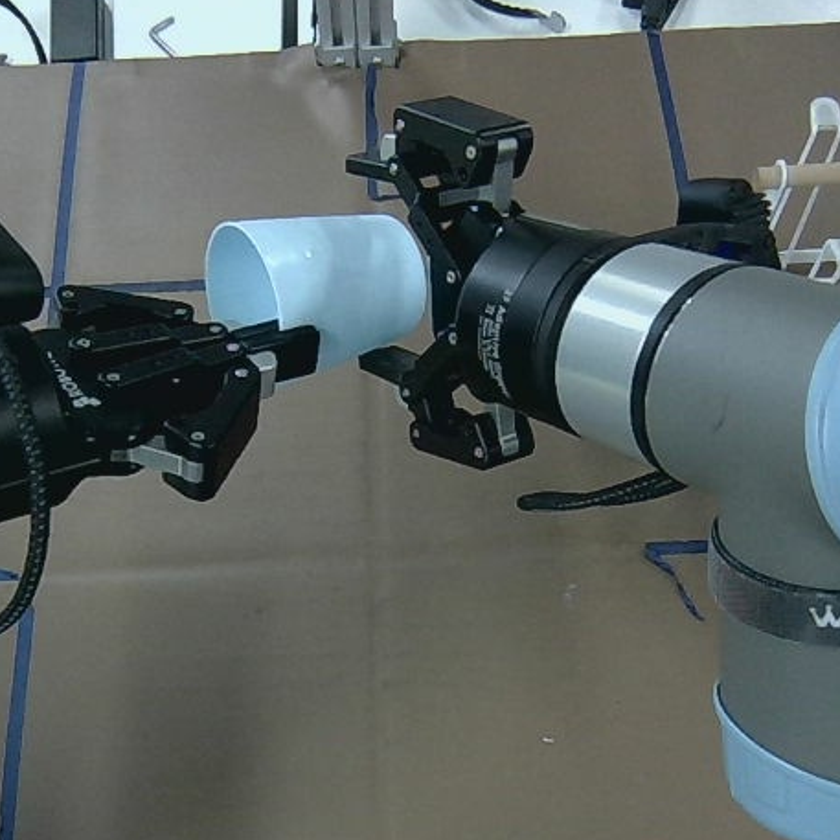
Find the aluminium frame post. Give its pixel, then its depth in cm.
(351, 0), 100.6 cm
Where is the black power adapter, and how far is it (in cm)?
(79, 21), 120.5 cm
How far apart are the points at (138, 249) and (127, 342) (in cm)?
52.2
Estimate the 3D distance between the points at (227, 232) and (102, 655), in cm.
36.9
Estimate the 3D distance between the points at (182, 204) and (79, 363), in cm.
56.4
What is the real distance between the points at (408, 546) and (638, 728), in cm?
19.7
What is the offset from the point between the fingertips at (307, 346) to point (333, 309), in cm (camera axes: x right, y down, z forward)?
1.1, -1.6, 0.1
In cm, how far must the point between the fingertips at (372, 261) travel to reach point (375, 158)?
5.3
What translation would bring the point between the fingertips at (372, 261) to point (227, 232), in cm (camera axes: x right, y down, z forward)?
-6.6, -0.9, -1.9
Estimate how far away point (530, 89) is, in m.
1.047
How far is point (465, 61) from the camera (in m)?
1.067
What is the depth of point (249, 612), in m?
0.873
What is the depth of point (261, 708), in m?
0.843
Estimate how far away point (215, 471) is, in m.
0.495
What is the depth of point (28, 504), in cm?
48.0
